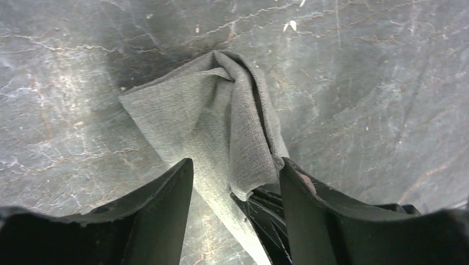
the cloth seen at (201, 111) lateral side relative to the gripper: Left
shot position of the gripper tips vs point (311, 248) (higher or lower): Higher
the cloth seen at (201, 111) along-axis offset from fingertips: 0.034 meters
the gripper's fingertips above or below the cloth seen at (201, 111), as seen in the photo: Below
